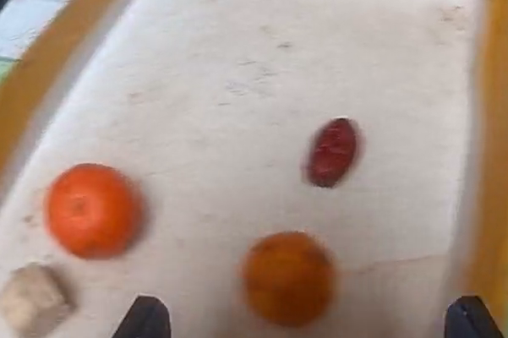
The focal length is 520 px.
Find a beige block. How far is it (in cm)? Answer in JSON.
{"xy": [32, 301], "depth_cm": 15.4}
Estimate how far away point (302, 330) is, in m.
0.177
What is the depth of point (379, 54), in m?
0.247
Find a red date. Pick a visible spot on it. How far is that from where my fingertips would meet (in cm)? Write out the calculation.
Where the fingertips would meet: at (304, 304), depth: about 13.1 cm
Red date: at (332, 152), depth: about 20.2 cm
Ahead = object depth - fingertip depth = 20.2 - 13.1 = 7.1 cm
Right of the fingertips: about 1.1 cm
Down from the fingertips: about -4.1 cm
Straight-line distance = sqrt(ahead^2 + right^2 + down^2) = sqrt(7.1^2 + 1.1^2 + (-4.1)^2) = 8.3 cm
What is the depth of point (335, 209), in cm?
20.4
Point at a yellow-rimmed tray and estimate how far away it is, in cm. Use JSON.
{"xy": [494, 60], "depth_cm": 21.7}
